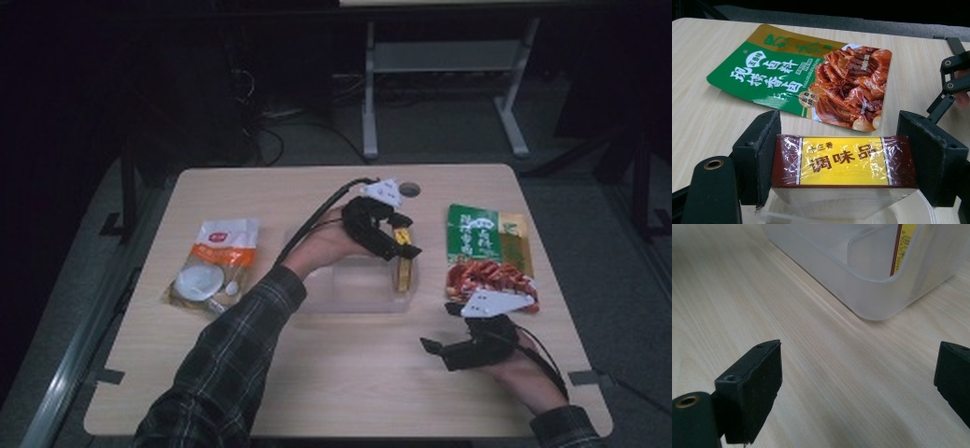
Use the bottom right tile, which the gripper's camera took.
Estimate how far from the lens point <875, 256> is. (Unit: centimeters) 15.8 cm
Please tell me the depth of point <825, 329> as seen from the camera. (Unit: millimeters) 173 mm
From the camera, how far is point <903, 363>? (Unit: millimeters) 146 mm
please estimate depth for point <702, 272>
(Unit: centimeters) 24.4 cm
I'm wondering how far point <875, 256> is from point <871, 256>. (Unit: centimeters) 0.4 cm
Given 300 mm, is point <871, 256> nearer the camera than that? yep
